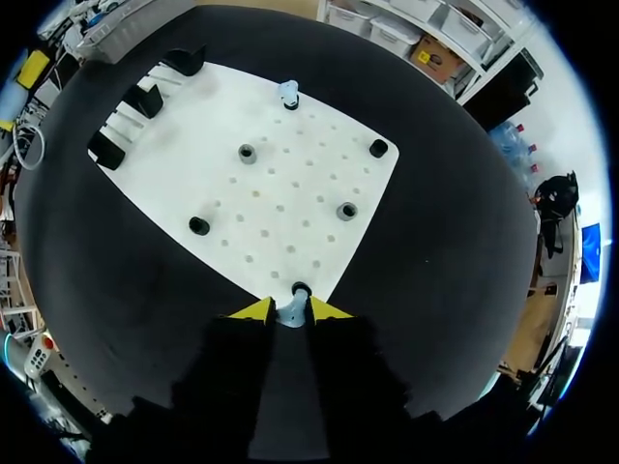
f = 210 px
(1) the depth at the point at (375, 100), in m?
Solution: Around 0.166 metres.
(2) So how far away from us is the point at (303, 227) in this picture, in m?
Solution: 0.138 metres from the camera.
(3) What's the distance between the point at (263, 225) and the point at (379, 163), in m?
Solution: I'd say 0.102 metres.
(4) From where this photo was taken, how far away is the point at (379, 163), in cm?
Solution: It's about 15.0 centimetres away.
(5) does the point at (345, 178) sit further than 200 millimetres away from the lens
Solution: No.
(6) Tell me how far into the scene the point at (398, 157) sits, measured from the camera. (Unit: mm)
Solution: Close to 159 millimetres.
